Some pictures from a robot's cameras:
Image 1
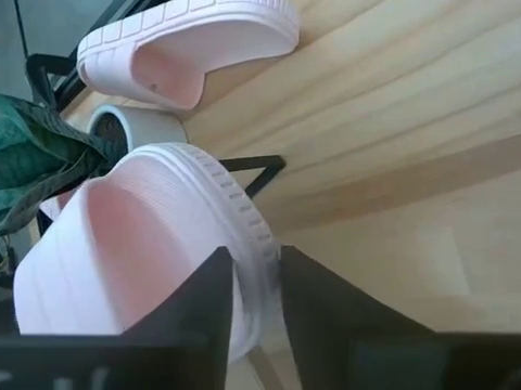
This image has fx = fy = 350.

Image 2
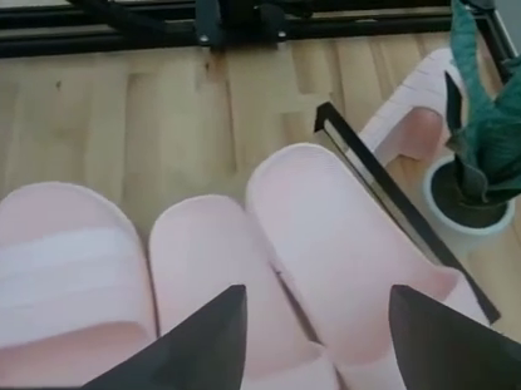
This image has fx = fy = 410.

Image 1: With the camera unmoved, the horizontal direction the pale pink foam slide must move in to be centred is right.
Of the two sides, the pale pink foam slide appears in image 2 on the left.
